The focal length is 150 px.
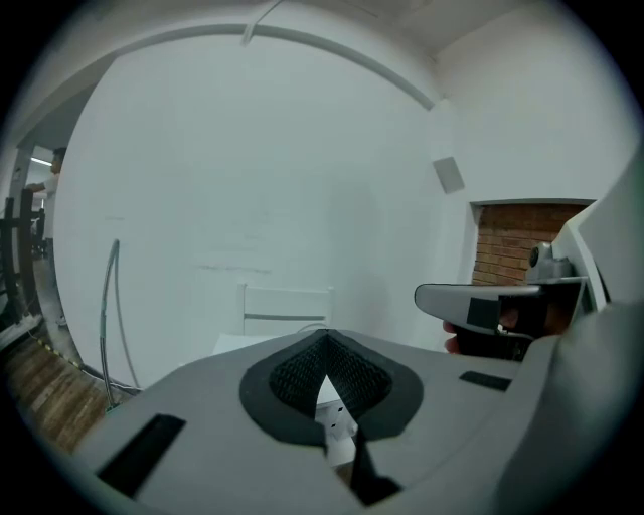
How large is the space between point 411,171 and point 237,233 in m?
0.850

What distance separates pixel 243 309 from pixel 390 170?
2.782 feet

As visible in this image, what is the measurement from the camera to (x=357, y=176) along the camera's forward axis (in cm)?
56.9

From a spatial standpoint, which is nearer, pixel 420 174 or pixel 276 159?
pixel 276 159

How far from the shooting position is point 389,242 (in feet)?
2.182

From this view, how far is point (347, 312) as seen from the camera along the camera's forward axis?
638 millimetres

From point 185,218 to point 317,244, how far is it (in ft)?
1.539

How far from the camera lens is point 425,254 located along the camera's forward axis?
769 millimetres

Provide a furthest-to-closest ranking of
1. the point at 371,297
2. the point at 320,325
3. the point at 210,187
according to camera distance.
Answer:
the point at 371,297, the point at 320,325, the point at 210,187

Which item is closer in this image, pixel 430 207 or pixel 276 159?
pixel 276 159

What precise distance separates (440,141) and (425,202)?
0.450m

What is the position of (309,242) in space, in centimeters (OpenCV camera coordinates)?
(-4.8, -4.9, 54.3)

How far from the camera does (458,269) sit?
27.60 inches

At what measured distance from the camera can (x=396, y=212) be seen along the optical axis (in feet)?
2.160

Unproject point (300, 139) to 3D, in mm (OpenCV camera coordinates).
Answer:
(-83, -434, 475)

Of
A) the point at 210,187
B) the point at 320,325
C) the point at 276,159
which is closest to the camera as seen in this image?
the point at 210,187

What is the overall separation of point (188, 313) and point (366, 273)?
0.726 m

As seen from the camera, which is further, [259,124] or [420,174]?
[420,174]

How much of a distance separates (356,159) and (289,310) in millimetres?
652

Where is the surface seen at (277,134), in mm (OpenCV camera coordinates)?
(-163, -440, 446)

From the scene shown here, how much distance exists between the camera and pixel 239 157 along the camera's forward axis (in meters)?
0.421

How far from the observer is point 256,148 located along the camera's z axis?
1.420ft

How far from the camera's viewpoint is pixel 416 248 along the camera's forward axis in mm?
735
